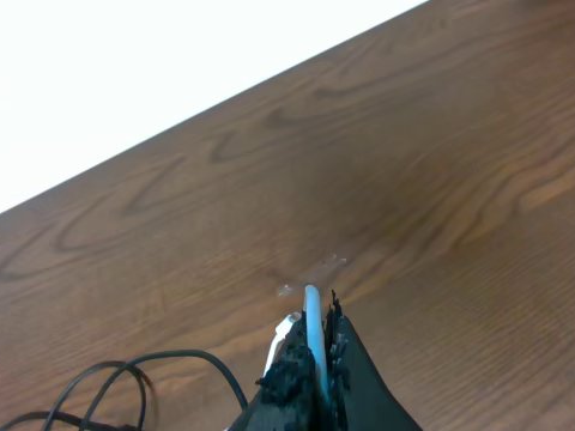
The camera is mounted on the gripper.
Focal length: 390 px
* **the spot at <107, 216> depth from viewpoint (mm):** 536
* **distance between the spot at <351, 99> and the spot at <157, 50> (mm):** 251
* **closer: the spot at <77, 317> or the spot at <267, 95>:** spot at <77, 317>
* **proximity winner the spot at <351, 99> vs the spot at <318, 354>:** spot at <318, 354>
* **direct distance the spot at <318, 354>–the spot at <267, 95> (mm):** 523
* **farther from camera (the spot at <157, 50> vs the spot at <97, 172>):** spot at <97, 172>
* **the spot at <107, 216> ↔ the spot at <97, 172> distance (mm):** 83
